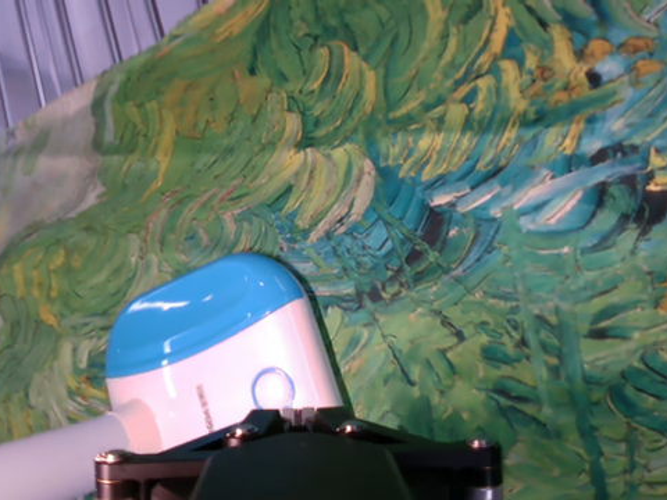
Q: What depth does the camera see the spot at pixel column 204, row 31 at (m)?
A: ~0.418 metres.
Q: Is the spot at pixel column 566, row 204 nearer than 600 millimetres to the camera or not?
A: Yes.
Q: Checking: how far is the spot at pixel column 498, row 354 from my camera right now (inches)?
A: ~13.1 inches.
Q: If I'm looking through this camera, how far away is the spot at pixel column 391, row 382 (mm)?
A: ~355 millimetres.
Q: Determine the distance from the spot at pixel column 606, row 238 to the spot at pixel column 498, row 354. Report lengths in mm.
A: ~79 millimetres.
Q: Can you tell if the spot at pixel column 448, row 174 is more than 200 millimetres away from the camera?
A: Yes.
